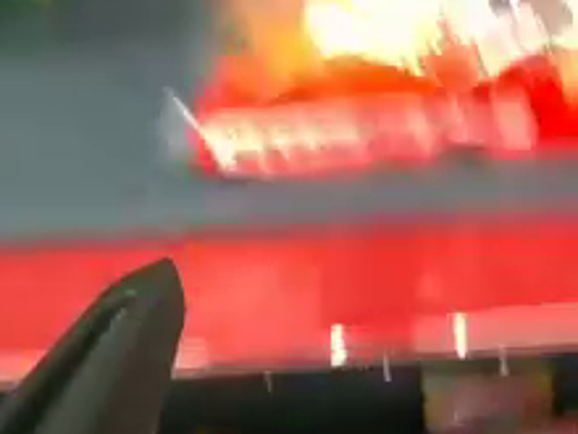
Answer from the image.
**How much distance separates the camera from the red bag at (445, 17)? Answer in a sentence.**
The distance from the camera to the red bag at (445, 17) comes out to 283 millimetres.

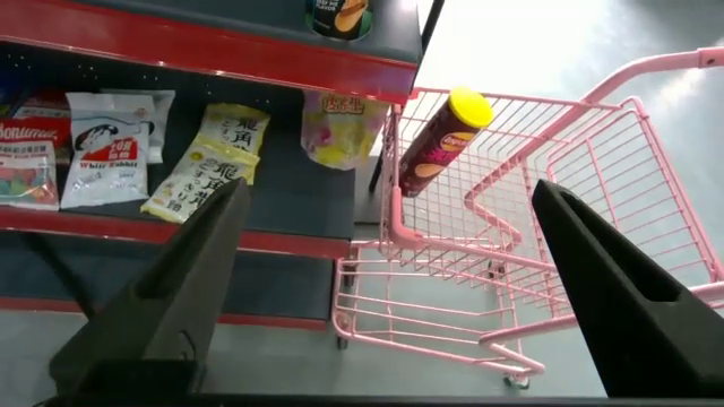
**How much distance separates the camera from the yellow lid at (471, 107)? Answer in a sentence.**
The distance from the camera to the yellow lid at (471, 107) comes out to 491 millimetres.

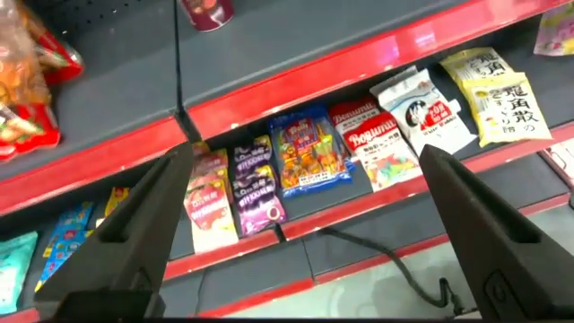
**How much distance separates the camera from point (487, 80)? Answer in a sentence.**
The distance from the camera to point (487, 80) comes out to 713 millimetres.

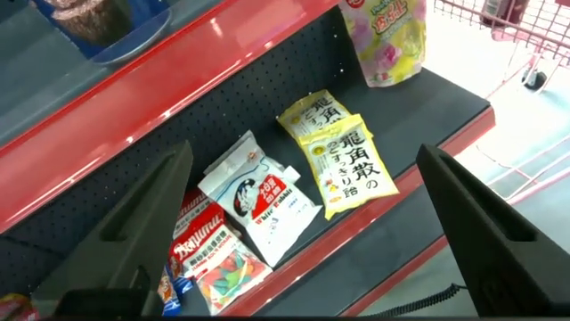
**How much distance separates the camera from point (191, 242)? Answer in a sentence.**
The distance from the camera to point (191, 242) comes out to 541 millimetres.

